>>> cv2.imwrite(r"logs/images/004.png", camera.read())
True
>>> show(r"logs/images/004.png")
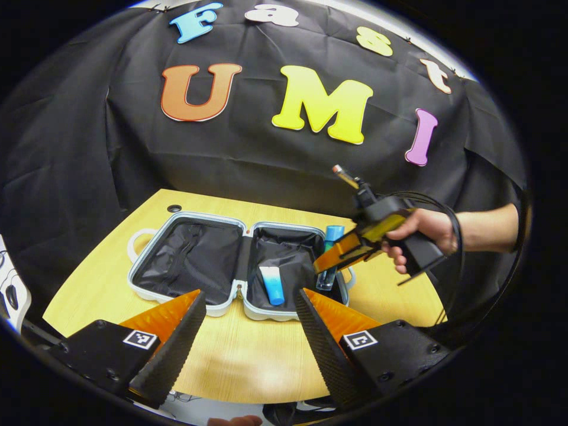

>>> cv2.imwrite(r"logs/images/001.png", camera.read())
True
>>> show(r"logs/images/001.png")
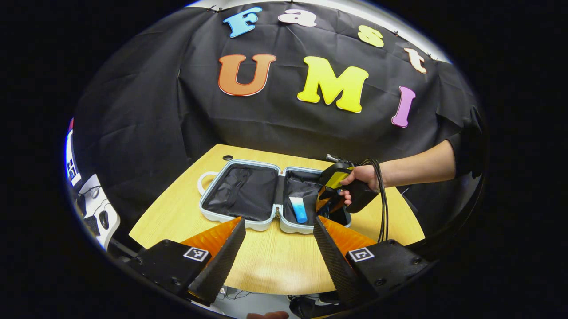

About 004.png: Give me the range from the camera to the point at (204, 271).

35.6 cm or so.

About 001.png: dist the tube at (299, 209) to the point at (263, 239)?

It's about 16.4 cm.

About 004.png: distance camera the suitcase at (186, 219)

The depth is 49.3 cm.

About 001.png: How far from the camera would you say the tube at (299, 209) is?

Maybe 44.0 cm.

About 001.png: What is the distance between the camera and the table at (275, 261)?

Its depth is about 28.1 cm.

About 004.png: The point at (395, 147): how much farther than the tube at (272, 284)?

About 23.1 cm further away.

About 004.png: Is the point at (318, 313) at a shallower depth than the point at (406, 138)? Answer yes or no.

Yes

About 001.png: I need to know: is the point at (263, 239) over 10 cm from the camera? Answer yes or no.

Yes

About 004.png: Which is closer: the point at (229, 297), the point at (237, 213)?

I'd say the point at (229, 297).

